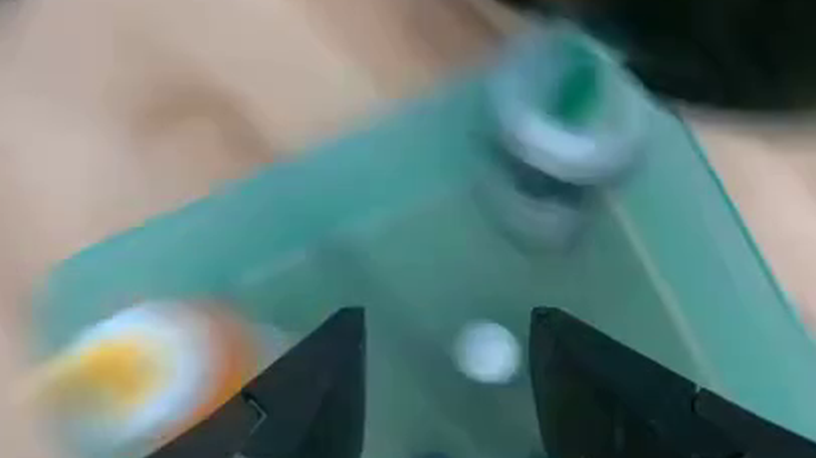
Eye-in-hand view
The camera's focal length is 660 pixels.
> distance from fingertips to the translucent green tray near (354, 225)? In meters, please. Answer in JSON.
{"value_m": 0.132}
